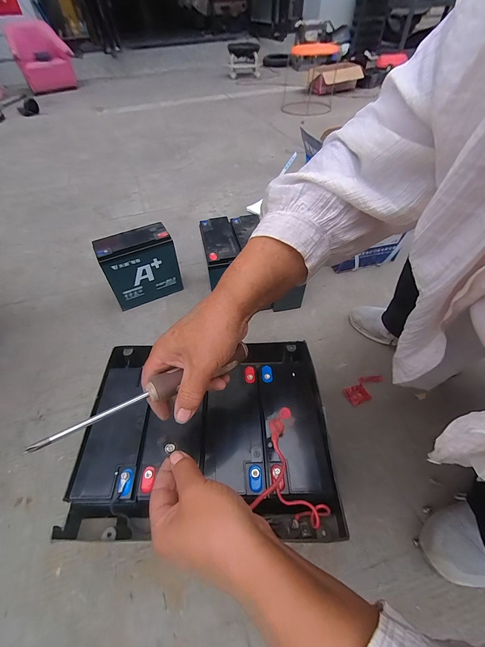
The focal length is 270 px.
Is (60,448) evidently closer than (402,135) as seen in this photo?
No

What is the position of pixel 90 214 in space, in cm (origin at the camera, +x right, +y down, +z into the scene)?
(-66.8, -46.7, 118.2)

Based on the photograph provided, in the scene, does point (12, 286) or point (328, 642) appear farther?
point (12, 286)

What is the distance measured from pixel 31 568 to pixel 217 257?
64.9 cm

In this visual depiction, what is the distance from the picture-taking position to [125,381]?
39.4 cm

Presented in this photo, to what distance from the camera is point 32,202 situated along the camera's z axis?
4.169 feet

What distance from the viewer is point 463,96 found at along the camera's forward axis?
7.85 inches

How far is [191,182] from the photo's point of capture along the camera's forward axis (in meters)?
1.441

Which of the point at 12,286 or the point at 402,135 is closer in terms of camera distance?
the point at 402,135

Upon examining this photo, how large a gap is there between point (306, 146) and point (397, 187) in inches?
28.76

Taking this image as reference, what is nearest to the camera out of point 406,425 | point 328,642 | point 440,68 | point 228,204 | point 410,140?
point 328,642

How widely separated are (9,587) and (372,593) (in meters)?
0.546

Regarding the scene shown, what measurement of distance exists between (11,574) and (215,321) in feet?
1.745

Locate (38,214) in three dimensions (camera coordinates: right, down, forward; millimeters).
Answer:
(-903, -472, 1182)

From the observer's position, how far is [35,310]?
0.763 metres

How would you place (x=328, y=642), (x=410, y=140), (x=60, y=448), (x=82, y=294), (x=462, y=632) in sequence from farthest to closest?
(x=82, y=294), (x=60, y=448), (x=462, y=632), (x=410, y=140), (x=328, y=642)

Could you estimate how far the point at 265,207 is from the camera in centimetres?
29.4

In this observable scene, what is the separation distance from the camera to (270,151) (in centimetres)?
170.4

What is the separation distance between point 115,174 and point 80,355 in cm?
124.4

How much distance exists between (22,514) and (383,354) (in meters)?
0.799

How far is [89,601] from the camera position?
35.6cm

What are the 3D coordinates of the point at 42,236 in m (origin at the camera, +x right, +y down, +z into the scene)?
(-0.795, -0.337, 1.056)

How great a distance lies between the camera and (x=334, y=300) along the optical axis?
78.8cm
